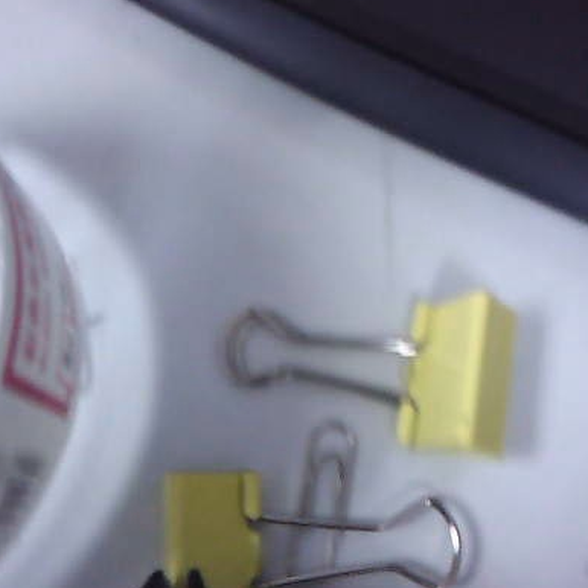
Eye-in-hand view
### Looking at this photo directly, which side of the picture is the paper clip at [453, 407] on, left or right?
Right.

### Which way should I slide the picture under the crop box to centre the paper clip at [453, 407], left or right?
Left.

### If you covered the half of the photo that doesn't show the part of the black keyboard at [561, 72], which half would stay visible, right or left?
Right.

